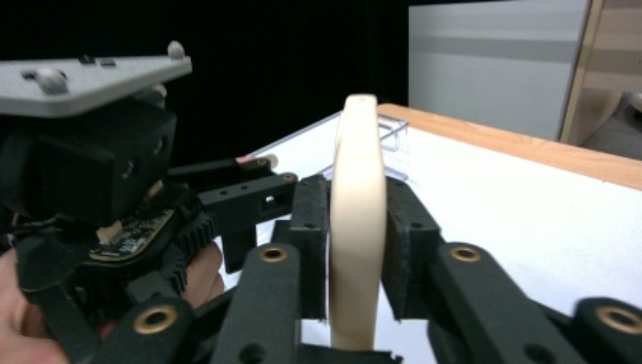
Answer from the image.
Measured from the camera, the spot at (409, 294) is 8cm away.
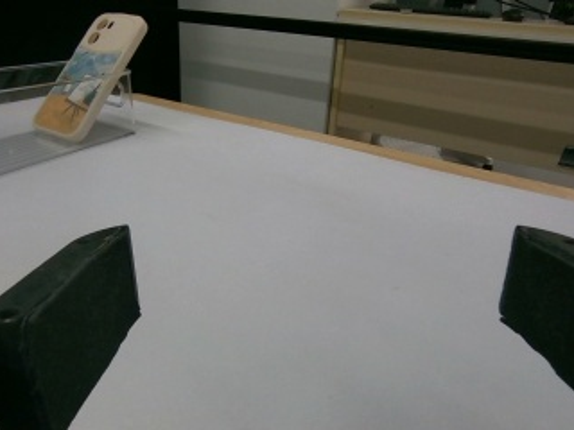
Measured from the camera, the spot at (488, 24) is 119cm away.
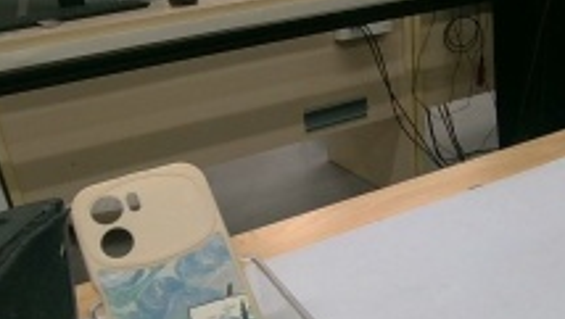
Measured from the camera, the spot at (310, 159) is 243cm away.
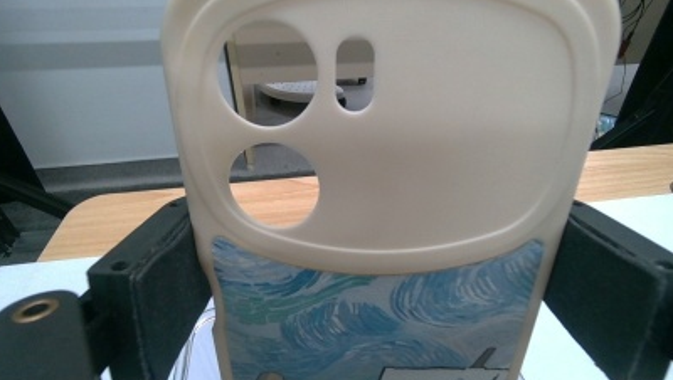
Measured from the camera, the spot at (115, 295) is 6cm away.
